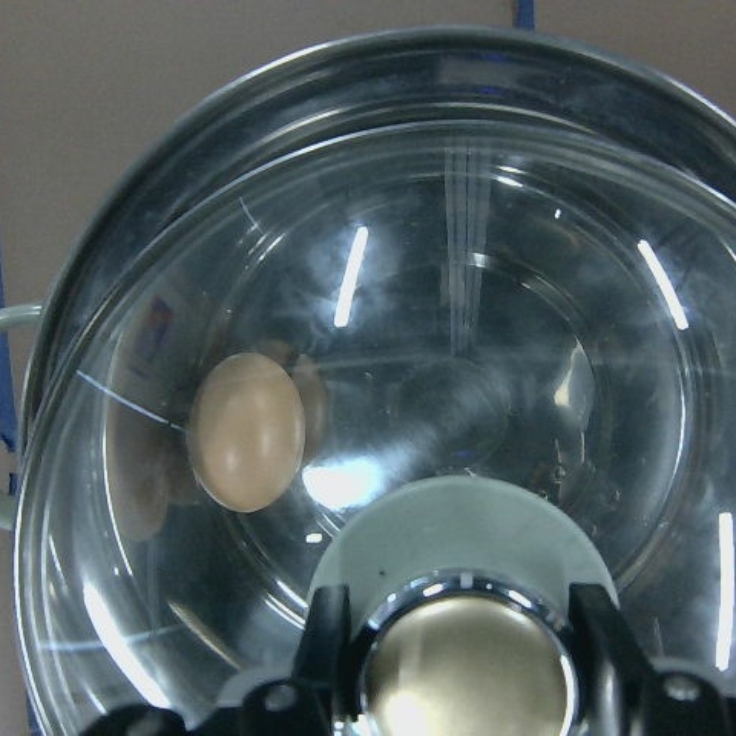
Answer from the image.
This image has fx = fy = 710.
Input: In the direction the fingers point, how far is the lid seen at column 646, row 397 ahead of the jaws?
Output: 12.2 cm.
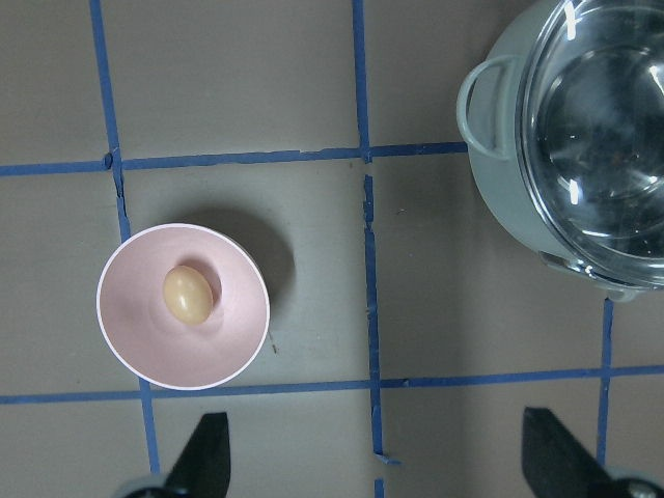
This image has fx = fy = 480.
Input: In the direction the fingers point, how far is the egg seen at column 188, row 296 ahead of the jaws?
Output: 28.4 cm.
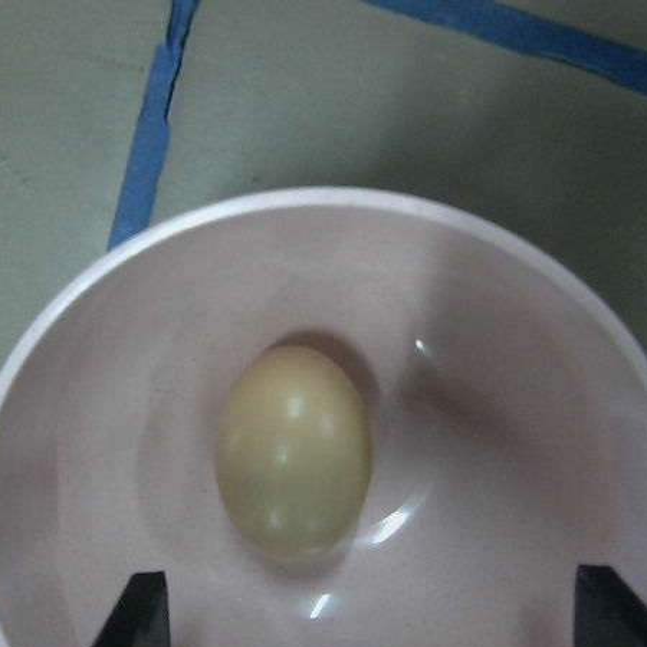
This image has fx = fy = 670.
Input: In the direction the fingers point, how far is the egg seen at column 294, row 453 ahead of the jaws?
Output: 1.1 cm.
